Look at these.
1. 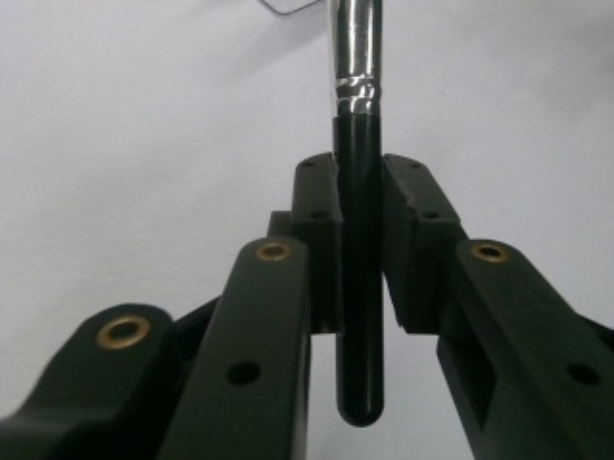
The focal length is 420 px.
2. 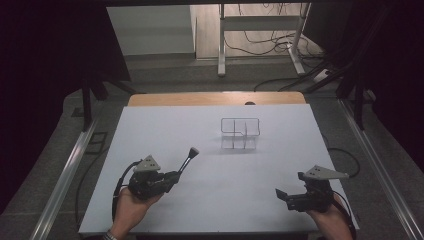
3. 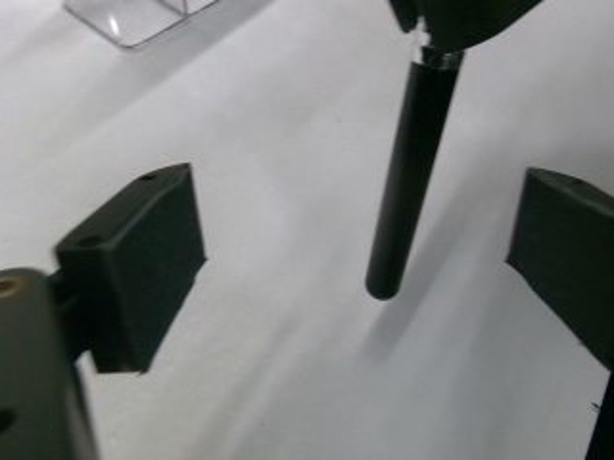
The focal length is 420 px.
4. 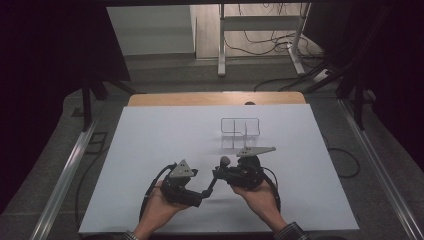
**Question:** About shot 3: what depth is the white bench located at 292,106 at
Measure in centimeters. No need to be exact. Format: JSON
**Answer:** {"result_cm": 22}

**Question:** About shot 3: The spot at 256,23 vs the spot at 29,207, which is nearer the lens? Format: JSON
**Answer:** {"result": "spot at 29,207"}

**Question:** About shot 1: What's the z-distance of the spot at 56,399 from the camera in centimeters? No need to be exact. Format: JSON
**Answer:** {"result_cm": 5}

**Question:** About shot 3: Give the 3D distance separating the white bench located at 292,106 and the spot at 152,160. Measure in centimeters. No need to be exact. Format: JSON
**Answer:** {"result_cm": 8}

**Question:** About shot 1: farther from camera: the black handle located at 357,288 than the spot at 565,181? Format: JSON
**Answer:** {"result": false}

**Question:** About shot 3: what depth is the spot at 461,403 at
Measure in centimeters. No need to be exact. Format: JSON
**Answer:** {"result_cm": 16}

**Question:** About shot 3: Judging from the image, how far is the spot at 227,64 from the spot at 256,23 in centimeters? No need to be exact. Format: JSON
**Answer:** {"result_cm": 4}

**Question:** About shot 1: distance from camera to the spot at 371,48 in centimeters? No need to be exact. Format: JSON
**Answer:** {"result_cm": 9}

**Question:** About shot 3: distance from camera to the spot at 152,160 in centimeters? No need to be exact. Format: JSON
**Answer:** {"result_cm": 20}

